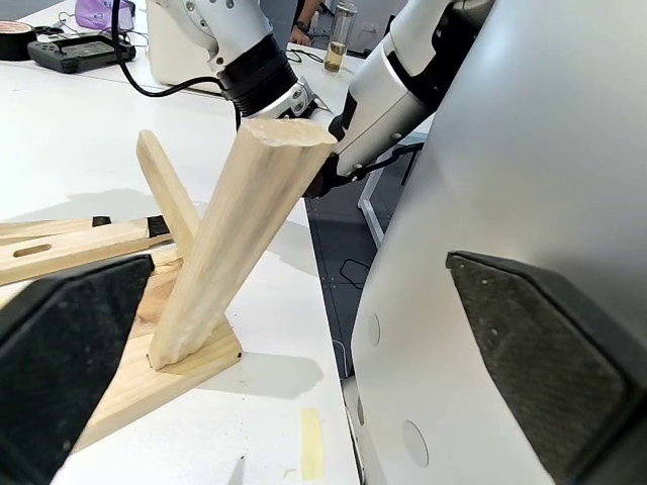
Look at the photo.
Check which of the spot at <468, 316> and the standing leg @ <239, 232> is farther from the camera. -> The standing leg @ <239, 232>
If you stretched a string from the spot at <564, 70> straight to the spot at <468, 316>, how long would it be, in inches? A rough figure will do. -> 3 inches
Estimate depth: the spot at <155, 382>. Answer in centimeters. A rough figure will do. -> 22 centimeters
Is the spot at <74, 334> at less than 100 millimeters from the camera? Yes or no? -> Yes
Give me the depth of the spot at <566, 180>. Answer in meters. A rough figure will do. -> 0.10 meters
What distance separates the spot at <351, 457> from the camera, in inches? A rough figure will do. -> 9 inches
